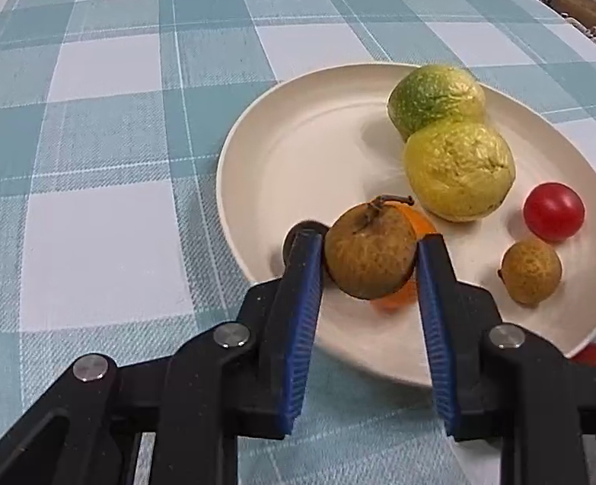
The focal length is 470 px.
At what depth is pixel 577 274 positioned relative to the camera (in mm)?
201

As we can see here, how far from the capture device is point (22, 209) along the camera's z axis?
0.676 feet

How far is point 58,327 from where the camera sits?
17.5cm

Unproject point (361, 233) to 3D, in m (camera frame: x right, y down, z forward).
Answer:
(0.016, -0.002, 0.119)

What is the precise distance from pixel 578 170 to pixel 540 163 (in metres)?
0.03

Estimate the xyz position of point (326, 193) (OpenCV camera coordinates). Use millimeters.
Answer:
(14, -24, 227)

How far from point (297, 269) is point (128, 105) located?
0.20 m

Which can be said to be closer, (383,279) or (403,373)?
(383,279)

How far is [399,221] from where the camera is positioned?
121 millimetres

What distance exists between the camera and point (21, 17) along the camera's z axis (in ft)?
1.02

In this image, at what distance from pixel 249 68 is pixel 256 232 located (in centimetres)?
14.3

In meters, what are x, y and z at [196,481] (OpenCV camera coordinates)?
(-0.015, 0.034, 0.059)

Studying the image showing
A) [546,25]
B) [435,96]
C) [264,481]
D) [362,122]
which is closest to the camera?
[264,481]

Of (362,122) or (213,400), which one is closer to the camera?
(213,400)

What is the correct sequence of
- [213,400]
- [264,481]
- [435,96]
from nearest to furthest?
[213,400]
[264,481]
[435,96]

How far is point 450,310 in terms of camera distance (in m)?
0.09

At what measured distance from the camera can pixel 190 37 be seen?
1.017ft

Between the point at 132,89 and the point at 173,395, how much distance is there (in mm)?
241

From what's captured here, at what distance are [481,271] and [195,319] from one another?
0.418 feet

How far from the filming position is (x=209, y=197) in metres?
0.23

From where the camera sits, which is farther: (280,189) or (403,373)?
(280,189)

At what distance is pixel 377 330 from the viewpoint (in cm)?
18.5

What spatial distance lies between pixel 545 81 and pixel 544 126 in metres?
0.12
